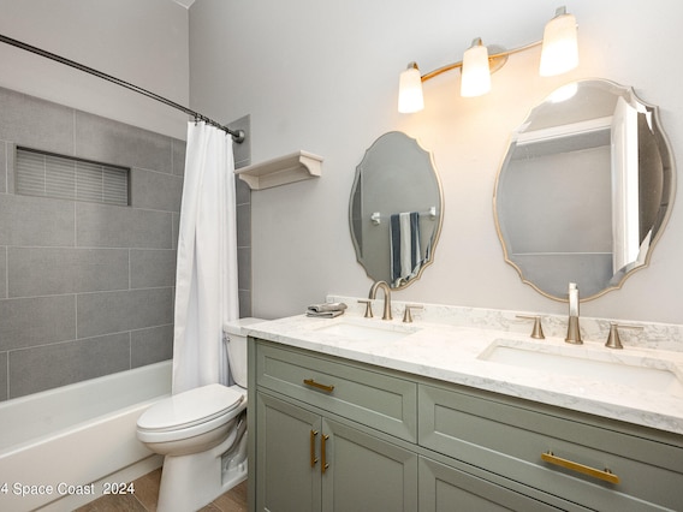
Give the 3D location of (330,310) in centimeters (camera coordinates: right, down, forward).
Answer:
(-6, 28, 163)

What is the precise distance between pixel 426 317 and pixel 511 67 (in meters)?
1.09

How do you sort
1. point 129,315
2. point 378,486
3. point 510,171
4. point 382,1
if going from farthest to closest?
point 129,315 > point 382,1 > point 510,171 > point 378,486

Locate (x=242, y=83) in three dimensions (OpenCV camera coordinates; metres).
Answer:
(-0.71, -1.24, 2.32)

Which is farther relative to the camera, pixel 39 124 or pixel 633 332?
pixel 39 124

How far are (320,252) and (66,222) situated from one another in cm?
160

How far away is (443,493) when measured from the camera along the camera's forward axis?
0.88 m

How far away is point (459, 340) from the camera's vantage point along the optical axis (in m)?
1.15

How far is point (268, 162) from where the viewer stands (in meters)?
1.88

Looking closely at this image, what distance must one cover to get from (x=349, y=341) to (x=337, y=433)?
31cm

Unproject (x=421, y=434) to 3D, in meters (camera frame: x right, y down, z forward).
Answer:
(0.23, 0.51, 0.92)

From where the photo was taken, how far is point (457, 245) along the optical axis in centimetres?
140

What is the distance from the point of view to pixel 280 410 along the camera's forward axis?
4.19 ft

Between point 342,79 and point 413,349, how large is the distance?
1.49 metres

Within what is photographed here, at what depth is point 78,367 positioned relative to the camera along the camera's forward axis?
6.79 feet

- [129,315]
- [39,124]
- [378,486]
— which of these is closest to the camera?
[378,486]

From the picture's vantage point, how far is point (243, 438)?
1862mm

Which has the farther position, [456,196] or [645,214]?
[456,196]

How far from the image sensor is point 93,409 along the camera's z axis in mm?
2083

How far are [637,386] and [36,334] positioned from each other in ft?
9.31

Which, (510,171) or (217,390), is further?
(217,390)

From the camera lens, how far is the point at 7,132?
183cm

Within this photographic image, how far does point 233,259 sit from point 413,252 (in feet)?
4.09
